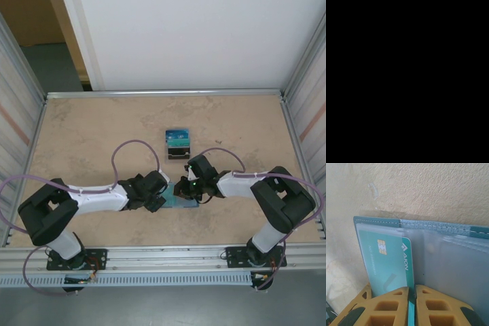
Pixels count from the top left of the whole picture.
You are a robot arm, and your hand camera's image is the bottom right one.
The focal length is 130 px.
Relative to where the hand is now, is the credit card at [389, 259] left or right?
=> left
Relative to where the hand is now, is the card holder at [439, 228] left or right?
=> right
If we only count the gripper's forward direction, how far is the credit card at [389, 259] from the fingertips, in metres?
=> 0.013
